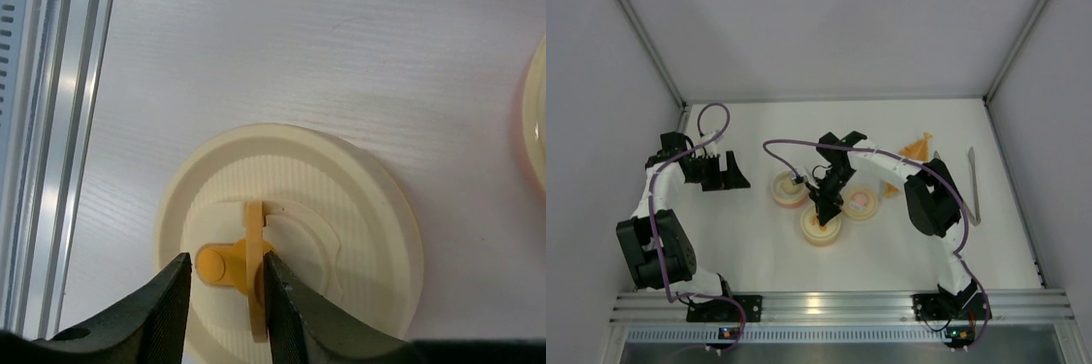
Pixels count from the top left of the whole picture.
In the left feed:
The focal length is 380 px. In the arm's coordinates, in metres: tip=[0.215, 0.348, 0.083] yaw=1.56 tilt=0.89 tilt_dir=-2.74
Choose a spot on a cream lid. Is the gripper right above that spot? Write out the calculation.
Cream lid: at (352, 208)
Where the gripper would land: (228, 261)
Error right in the picture ≈ 0.046 m
Error up in the picture ≈ 0.023 m
Picture right, in the arm's axes = (cos(yaw), sin(yaw)) = (cos(1.56), sin(1.56)) = (0.011, 1.000)
Picture up, in the arm's axes = (-sin(yaw), cos(yaw)) = (-1.000, 0.011)
Move = error right * picture right + error up * picture up = 0.046 * (0.011, 1.000) + 0.023 * (-1.000, 0.011) = (-0.022, 0.046) m
Target = tip + move = (0.215, 0.348) + (-0.022, 0.046) = (0.193, 0.394) m
Length of the move = sqrt((-0.022)^2 + 0.046^2) = 0.051 m
Lined up (within 0.02 m)? 0.051 >= 0.02, so no
